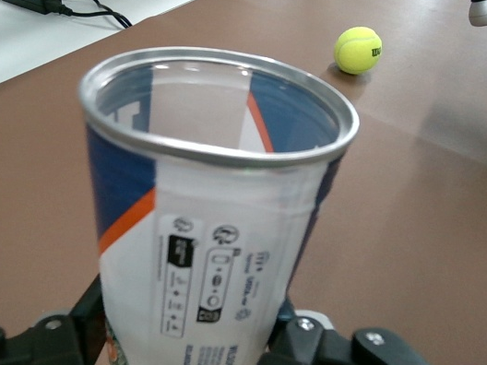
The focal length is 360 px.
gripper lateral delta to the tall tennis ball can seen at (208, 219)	1.0 centimeters to the right
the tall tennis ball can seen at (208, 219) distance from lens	8.4 centimeters
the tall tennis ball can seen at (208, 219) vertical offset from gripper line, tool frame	5.7 centimeters up
